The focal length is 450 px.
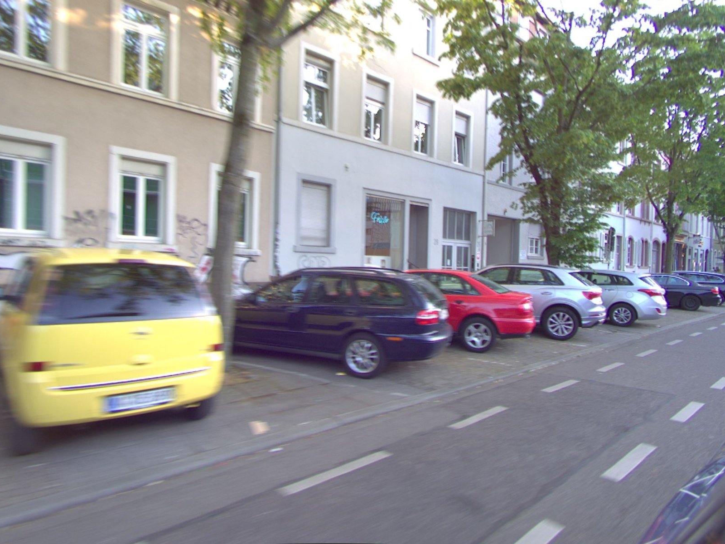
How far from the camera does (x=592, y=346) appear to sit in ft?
30.8

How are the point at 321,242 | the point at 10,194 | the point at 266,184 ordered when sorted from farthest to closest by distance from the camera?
the point at 321,242
the point at 266,184
the point at 10,194

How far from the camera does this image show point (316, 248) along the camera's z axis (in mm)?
12625

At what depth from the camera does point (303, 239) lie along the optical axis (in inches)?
494

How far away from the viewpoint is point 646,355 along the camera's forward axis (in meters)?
8.43

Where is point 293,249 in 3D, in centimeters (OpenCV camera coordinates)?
(-188, -60, 1213)

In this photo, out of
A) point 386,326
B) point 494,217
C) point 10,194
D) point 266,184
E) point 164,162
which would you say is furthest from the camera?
point 494,217

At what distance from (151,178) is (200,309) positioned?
690 cm

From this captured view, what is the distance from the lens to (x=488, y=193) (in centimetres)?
1856

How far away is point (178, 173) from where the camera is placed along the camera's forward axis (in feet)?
32.3

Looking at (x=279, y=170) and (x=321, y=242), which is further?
(x=321, y=242)

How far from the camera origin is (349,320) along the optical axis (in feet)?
20.6

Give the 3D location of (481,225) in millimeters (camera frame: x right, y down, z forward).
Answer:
(4767, -1803, 18385)

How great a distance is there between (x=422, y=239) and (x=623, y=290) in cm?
639

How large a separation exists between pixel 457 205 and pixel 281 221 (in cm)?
800

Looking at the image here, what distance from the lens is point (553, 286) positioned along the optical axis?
10872mm

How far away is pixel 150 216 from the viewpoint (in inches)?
433

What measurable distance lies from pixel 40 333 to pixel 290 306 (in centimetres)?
369

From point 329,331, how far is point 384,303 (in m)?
0.86

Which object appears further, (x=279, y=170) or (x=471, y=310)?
(x=279, y=170)

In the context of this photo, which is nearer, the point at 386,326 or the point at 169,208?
the point at 386,326

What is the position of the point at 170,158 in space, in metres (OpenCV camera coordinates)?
(-4.28, -2.42, 9.72)

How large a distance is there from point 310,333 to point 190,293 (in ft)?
8.78
